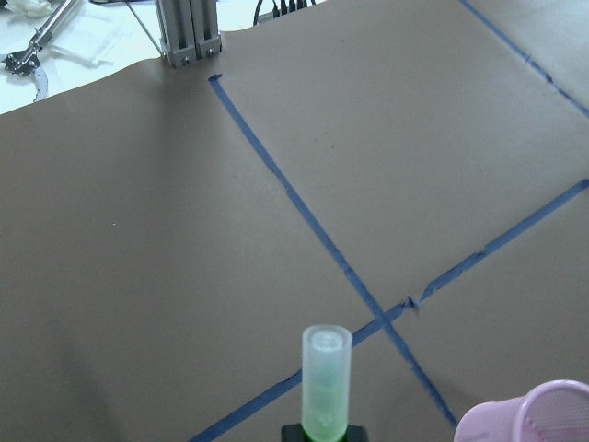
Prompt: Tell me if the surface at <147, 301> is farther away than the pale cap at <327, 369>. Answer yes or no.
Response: yes

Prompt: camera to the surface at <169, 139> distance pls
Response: 0.504m

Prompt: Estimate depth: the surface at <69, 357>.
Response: 0.363m

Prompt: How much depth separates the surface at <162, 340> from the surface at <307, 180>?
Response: 0.118m

